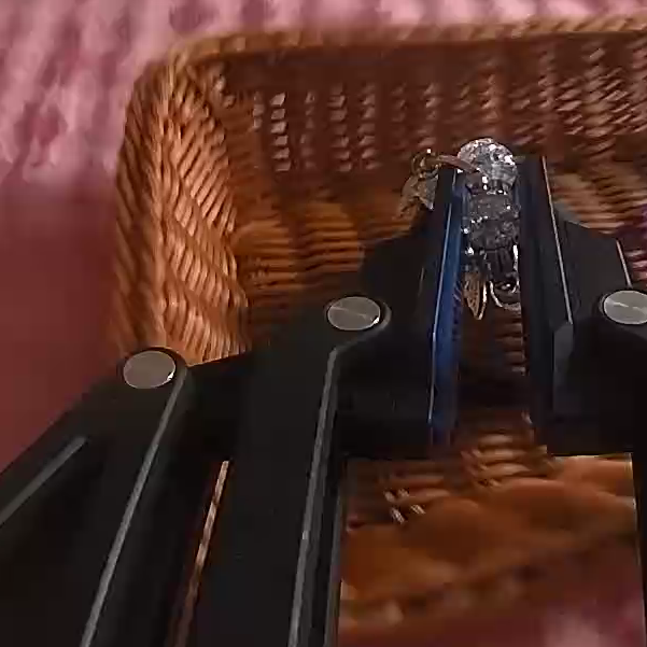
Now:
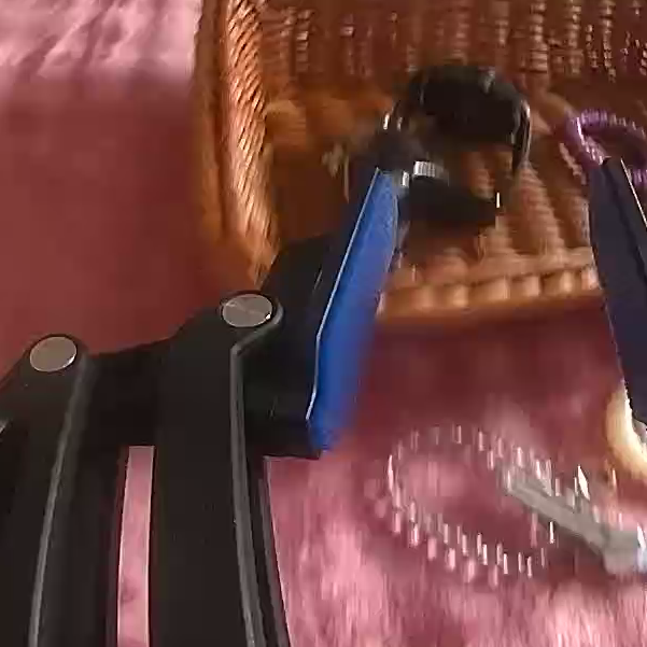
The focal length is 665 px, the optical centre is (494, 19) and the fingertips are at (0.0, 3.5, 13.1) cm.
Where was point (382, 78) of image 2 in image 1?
[389, 171]
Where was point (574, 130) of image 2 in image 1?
out of view
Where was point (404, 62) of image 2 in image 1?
[417, 149]
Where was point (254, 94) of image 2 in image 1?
[216, 213]
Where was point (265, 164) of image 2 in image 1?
[227, 313]
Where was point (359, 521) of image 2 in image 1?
out of view
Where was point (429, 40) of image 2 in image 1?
[449, 115]
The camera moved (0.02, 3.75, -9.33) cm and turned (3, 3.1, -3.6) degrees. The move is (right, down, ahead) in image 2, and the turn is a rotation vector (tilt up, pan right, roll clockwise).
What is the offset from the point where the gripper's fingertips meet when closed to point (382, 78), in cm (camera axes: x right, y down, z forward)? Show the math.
Match in image 1: (389, 171)
Lens distortion: small
Without the rotation = (389, 171) rotated by (-3, -3.1, 3.6) degrees = (339, 202)
Disparity in y = 202 - 78 = 124 px
Pixels from centre = 202 - 19 = 183 px
Depth = (focal length * move down - pixels from centre * move ahead) / disparity = (665 * 3.75 - 183 * (-9.33)) / 124 = (2493.75 - (-1707.39)) / 124 = 4201.14 / 124 = 33.9 cm
Right of the camera = (x - centre x) * depth / focal length = (382 - 494) * 33.9 / 665 = -5.7 cm
Down from the camera = (y - centre y) * depth / focal length = (78 - 19) * 33.9 / 665 = 3.0 cm
Offset = (right, down, depth) - fingertips = (-5.7, 3.0, 33.9) - (0.0, 3.5, 13.1) = (-5.7, -0.5, 20.8) cm
Between the fingers? no
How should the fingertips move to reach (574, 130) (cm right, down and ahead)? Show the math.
Match in image 1: out of view, so can't triangulate
Depth ≈ 31.8 cm
Right of the camera = (x - centre x) * depth / focal length = (574 - 494) * 31.8 / 665 = 3.8 cm
Down from the camera = (y - centre y) * depth / focal length = (130 - 19) * 31.8 / 665 = 5.3 cm
Offset = (right, down, depth) - fingertips = (3.8, 5.3, 31.8) - (0.0, 3.5, 13.1) = (3.8, 1.8, 18.7) cm
Between the fingers? no
